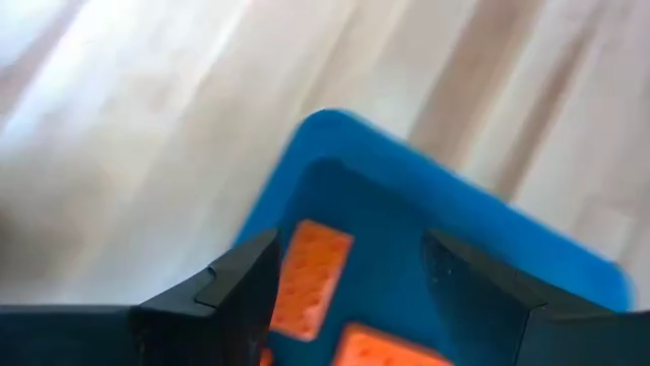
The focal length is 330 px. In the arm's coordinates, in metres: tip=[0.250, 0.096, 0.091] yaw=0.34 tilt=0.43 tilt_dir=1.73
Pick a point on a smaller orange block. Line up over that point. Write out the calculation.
Smaller orange block: at (319, 247)
Going straight down, the gripper lands at: (333, 229)
Gap right in the image ≈ -0.009 m
Gap up in the image ≈ -0.010 m
Image right, in the arm's axes = (cos(yaw), sin(yaw)) = (cos(0.34), sin(0.34)) = (0.943, 0.333)
Image up, in the arm's axes = (-sin(yaw), cos(yaw)) = (-0.333, 0.943)
Move = gap right * image right + gap up * image up = -0.009 * (0.943, 0.333) + (-0.010) * (-0.333, 0.943) = (-0.005, -0.012) m
Goal = tip + move = (0.250, 0.096) + (-0.005, -0.012) = (0.245, 0.084) m
Length of the move = sqrt((-0.005)^2 + (-0.012)^2) = 0.013 m
Lined up already (within 0.02 m)? 0.013 < 0.02, so yes
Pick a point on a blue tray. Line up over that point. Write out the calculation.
Blue tray: at (352, 182)
Going straight down, the gripper lands at: (333, 229)
Gap right in the image ≈ 0.015 m
Gap up in the image ≈ 0.030 m
Image right, in the arm's axes = (cos(yaw), sin(yaw)) = (cos(0.34), sin(0.34)) = (0.943, 0.333)
Image up, in the arm's axes = (-sin(yaw), cos(yaw)) = (-0.333, 0.943)
Move = gap right * image right + gap up * image up = 0.015 * (0.943, 0.333) + 0.030 * (-0.333, 0.943) = (0.004, 0.033) m
Goal = tip + move = (0.250, 0.096) + (0.004, 0.033) = (0.254, 0.129) m
Length of the move = sqrt(0.004^2 + 0.033^2) = 0.033 m
Lined up already (within 0.02 m)? 0.033 >= 0.02, so no
